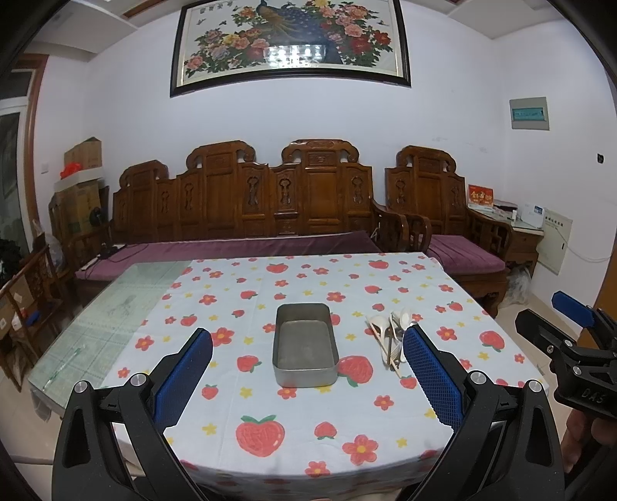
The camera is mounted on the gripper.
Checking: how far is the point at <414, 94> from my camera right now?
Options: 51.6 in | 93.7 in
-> 51.6 in
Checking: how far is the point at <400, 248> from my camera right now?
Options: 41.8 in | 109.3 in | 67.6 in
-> 41.8 in
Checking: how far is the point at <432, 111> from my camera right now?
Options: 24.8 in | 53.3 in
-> 53.3 in
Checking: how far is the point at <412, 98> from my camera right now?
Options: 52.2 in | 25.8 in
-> 52.2 in
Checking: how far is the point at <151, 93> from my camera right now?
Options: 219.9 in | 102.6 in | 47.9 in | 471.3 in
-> 47.9 in
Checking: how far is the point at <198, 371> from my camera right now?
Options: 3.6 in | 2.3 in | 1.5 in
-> 3.6 in
